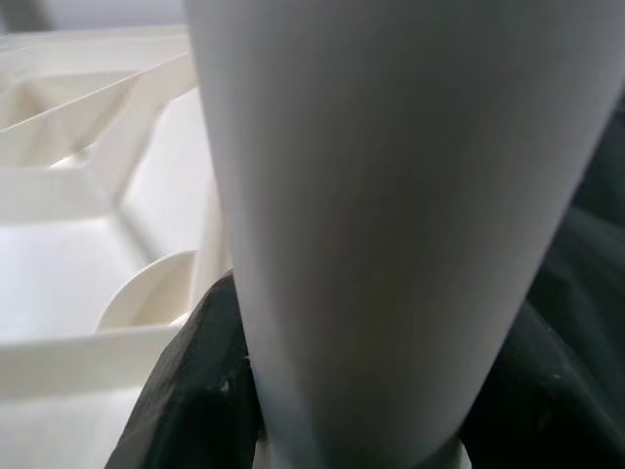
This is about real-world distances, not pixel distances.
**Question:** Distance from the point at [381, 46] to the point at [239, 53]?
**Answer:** around 0.7 inches

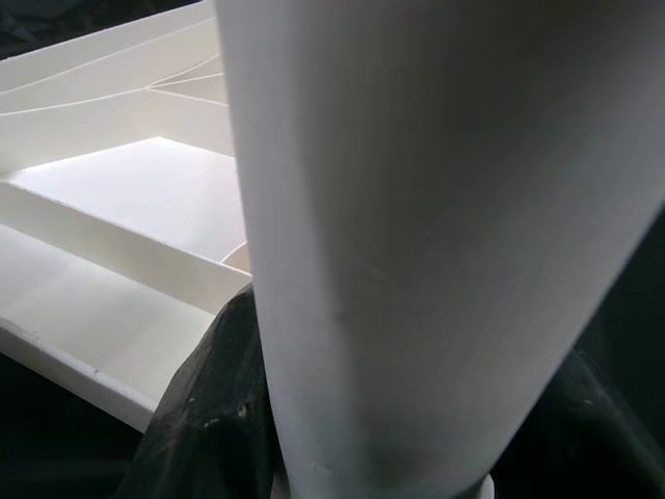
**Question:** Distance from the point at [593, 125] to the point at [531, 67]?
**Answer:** around 0.4 inches

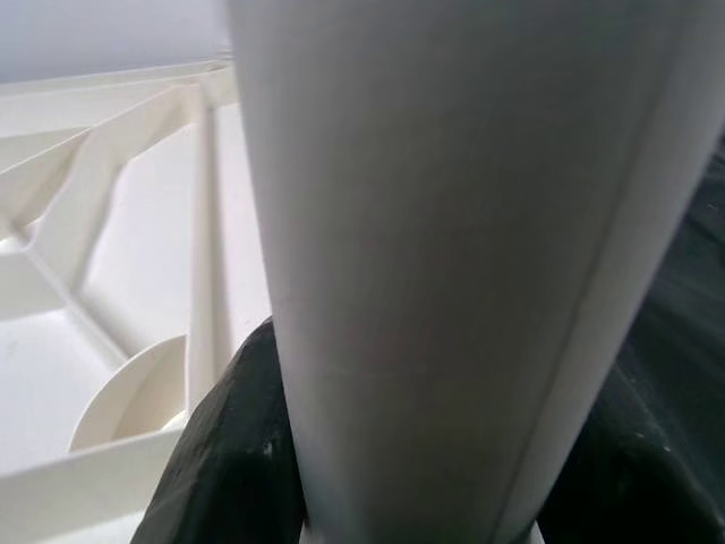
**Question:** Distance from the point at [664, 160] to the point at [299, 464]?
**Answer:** around 2.4 inches

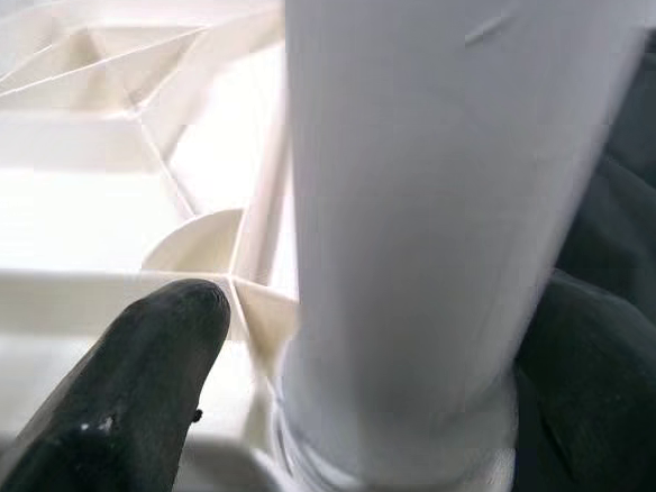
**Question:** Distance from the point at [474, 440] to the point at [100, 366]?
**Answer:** around 2.3 inches

